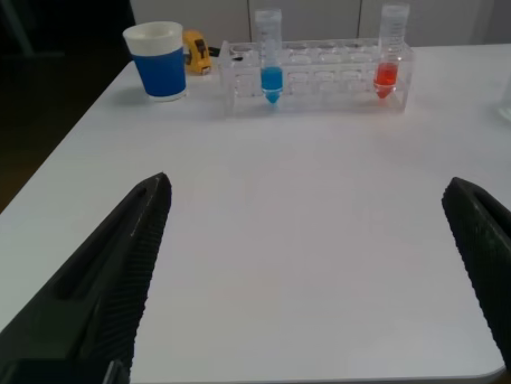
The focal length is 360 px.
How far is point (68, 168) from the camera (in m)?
0.397
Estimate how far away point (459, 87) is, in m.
0.513
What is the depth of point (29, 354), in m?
0.060
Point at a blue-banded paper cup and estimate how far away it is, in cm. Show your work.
Location: (153, 38)
Opposite edges: (152, 23), (156, 100)
Size in the image = √((156 - 152)² + (100 - 23)²) = 77 px
True size ≈ 10.6 cm
Depth = focal length · true size / size in the image = 360 · 10.6 / 77 = 49.6 cm
